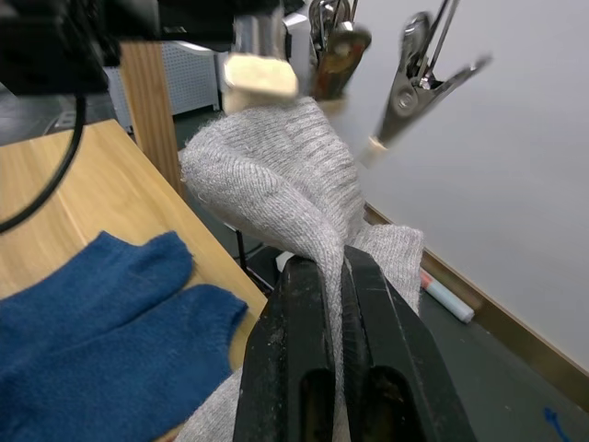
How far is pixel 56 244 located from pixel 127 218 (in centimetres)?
6.8

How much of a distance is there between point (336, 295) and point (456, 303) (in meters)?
1.156

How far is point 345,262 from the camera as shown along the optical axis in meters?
0.084

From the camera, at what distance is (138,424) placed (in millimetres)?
225

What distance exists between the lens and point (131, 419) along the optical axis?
227 mm

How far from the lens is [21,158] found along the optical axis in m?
0.444

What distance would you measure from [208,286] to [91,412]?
118 mm

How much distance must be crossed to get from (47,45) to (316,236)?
0.114 m

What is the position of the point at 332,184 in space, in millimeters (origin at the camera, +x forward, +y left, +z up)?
(116, -12, 11)

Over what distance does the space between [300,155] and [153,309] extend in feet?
0.757

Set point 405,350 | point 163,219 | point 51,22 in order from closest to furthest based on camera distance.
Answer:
point 405,350 < point 51,22 < point 163,219

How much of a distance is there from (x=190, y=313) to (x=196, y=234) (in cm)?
9.3

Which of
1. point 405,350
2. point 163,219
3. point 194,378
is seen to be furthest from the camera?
point 163,219

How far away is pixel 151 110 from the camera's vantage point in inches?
17.56

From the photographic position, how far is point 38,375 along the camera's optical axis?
0.237m

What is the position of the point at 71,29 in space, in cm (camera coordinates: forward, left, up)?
(12.1, 7.7, 6.5)

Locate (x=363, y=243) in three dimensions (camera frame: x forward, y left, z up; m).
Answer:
(0.118, -0.022, -0.008)

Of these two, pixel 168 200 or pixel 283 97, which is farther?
pixel 168 200

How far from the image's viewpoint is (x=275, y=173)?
101 millimetres

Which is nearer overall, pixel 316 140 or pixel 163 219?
pixel 316 140

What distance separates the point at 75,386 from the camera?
0.777 feet

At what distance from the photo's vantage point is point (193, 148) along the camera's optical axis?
109 millimetres

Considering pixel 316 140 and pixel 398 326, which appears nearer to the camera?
pixel 398 326
